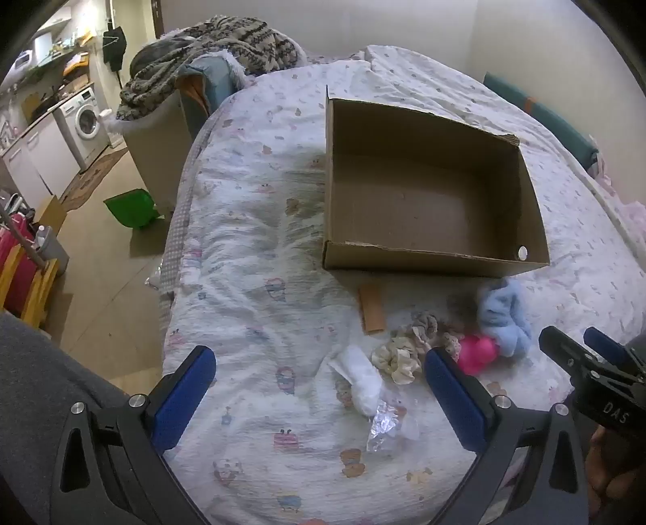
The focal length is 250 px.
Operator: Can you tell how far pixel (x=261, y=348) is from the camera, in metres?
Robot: 0.235
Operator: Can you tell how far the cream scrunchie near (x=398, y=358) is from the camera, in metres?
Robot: 0.212
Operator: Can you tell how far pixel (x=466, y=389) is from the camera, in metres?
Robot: 0.072
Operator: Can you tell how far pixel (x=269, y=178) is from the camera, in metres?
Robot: 0.361
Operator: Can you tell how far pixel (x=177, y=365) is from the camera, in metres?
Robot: 0.208
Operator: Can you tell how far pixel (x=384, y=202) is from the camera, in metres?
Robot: 0.320
